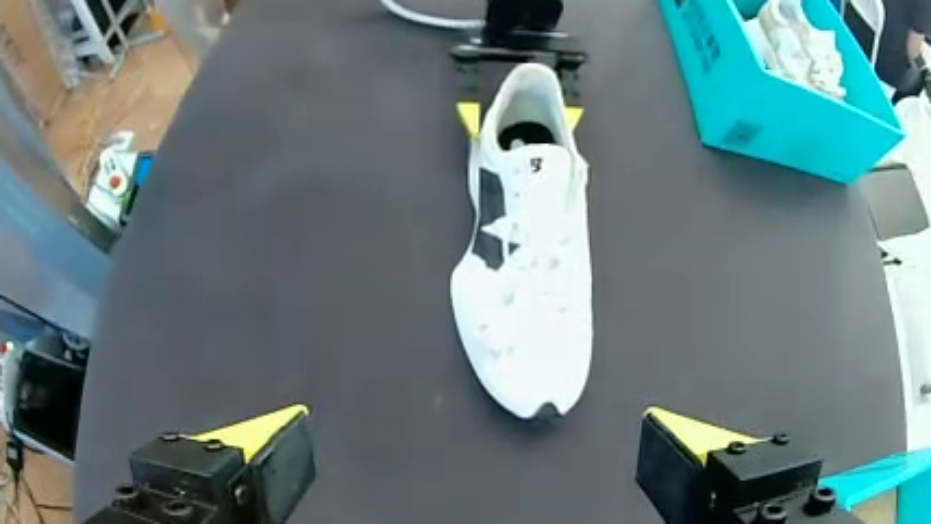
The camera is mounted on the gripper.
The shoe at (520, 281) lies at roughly 33.2 centimeters from the camera.
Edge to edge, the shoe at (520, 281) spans 9.4 centimeters.
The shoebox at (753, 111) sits 44.2 centimeters from the camera.
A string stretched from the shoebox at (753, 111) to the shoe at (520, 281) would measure 35.6 centimeters.
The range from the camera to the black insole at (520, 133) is 42.1 centimeters.
